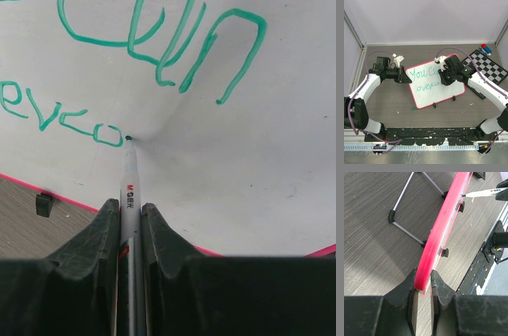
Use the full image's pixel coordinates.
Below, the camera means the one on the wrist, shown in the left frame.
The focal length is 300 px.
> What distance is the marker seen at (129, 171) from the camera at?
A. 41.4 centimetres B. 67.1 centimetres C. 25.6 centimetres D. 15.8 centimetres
D
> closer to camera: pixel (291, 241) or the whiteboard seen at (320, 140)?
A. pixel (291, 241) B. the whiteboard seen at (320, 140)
B
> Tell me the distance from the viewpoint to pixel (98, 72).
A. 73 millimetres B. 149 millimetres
B
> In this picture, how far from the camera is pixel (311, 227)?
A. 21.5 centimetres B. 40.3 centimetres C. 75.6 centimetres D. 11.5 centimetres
A
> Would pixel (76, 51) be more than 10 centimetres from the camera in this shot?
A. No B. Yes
B
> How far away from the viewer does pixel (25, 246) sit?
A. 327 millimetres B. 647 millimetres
A
